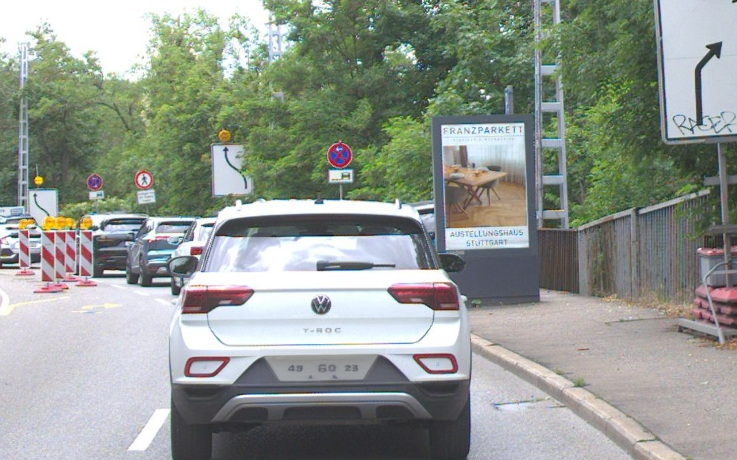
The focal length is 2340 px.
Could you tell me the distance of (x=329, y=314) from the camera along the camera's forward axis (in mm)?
12888

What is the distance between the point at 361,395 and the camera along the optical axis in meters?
12.8

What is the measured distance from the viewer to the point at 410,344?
12889 mm

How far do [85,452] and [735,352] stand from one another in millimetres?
7982

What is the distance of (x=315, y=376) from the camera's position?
41.9 feet

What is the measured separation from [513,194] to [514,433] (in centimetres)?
1657

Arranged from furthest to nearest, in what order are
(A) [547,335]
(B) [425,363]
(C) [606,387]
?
(A) [547,335]
(C) [606,387]
(B) [425,363]

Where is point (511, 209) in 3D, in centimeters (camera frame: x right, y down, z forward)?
(196, -28, 3207)

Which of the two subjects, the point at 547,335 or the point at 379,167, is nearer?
the point at 547,335

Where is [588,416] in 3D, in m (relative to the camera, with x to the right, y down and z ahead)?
(1.58, 1.34, 16.87)

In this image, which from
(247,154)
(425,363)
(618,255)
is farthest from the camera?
(247,154)

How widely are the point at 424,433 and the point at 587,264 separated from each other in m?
21.5

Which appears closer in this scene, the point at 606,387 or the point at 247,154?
the point at 606,387

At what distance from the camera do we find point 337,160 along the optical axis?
61.3 metres

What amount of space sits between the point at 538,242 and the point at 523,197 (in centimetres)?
65

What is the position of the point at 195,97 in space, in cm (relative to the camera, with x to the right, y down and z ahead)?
(-585, -446, 7961)

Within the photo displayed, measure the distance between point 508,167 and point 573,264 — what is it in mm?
4281

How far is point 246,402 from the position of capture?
12803 millimetres

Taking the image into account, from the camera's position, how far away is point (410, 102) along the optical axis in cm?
6870

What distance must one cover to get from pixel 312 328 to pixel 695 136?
1013 cm

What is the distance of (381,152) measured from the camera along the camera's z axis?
2301 inches

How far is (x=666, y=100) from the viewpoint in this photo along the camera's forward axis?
24.8 metres

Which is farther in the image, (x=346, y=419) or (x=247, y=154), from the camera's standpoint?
(x=247, y=154)
